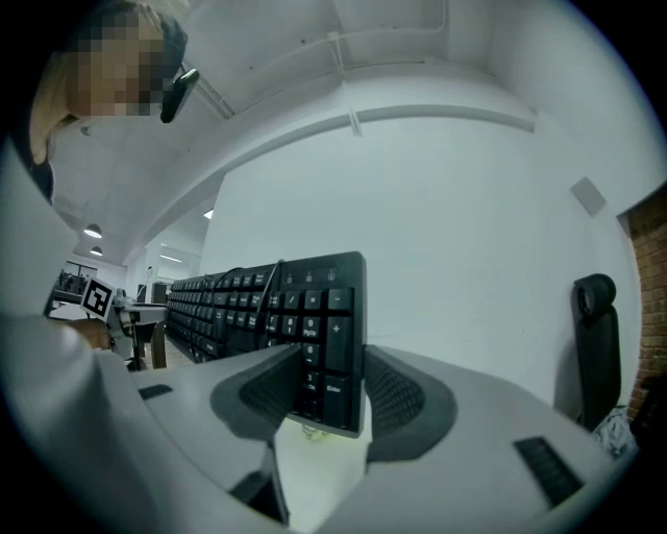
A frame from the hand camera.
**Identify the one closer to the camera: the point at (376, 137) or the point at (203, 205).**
It's the point at (376, 137).

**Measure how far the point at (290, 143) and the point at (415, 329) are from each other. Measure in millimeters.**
roughly 1183 mm

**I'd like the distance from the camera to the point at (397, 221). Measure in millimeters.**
About 540 mm from the camera.

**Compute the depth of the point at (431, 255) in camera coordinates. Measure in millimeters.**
It's roughly 482 mm from the lens.

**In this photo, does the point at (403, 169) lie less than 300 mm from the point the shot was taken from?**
No.

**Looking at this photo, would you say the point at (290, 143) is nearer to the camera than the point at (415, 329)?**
No.

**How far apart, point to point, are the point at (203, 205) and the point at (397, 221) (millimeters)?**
Estimated: 4210 mm.

